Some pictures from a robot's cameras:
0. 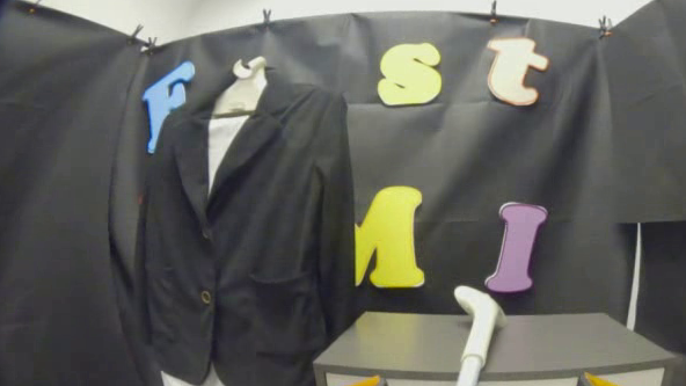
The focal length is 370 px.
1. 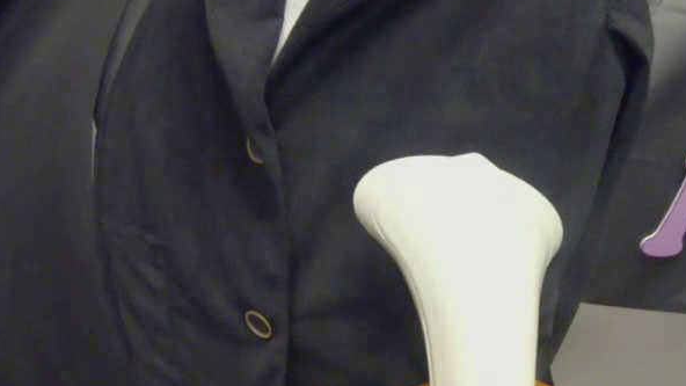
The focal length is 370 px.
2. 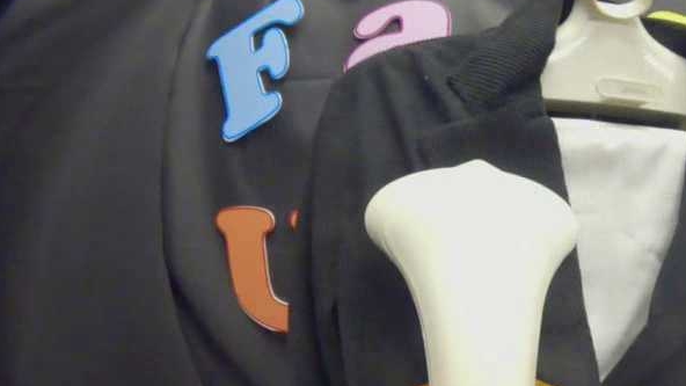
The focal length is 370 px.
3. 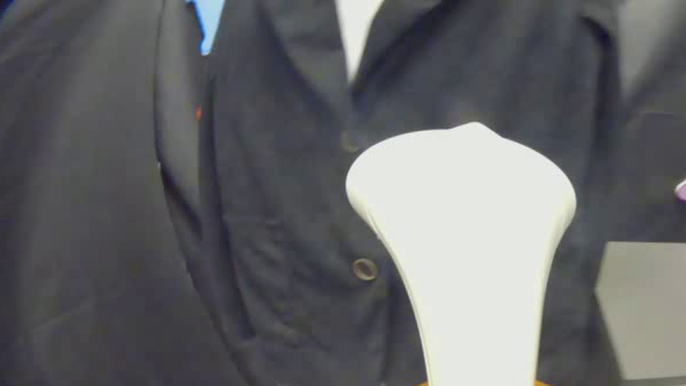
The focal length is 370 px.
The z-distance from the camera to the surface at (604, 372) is 23.2 cm.
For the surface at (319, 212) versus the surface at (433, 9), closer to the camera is the surface at (433, 9).
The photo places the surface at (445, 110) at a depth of 29.4 cm.
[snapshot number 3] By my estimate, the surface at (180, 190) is 103.2 cm from the camera.
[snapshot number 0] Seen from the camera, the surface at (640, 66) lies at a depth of 73.2 cm.
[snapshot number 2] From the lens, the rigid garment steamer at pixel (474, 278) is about 11.1 cm away.
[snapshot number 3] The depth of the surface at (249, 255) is 38.8 cm.
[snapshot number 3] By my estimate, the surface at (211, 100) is 39.8 cm from the camera.
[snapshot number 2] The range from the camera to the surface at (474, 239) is 11.7 cm.
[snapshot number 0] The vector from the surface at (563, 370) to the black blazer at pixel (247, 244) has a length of 52.7 cm.
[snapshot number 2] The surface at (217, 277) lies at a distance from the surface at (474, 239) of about 79.7 cm.
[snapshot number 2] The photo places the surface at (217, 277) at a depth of 81.0 cm.
